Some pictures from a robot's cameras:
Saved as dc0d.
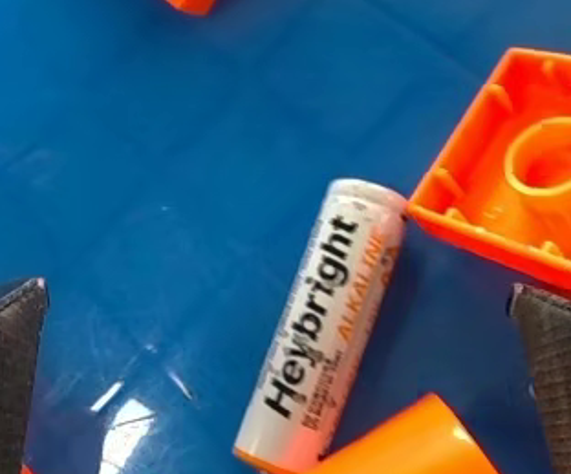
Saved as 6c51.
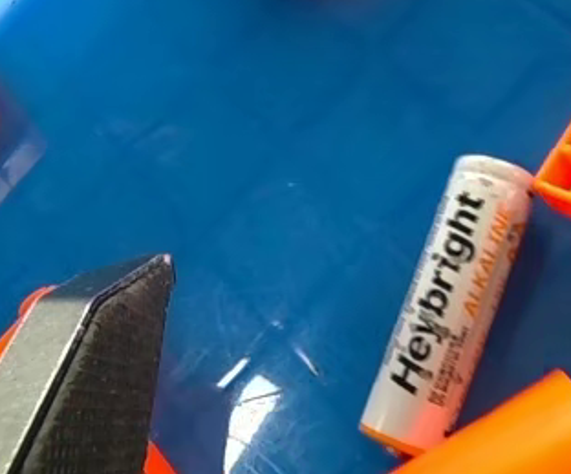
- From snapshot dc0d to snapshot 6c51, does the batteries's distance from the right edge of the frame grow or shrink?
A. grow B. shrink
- B.
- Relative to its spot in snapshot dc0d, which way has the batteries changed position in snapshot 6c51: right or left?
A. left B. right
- B.
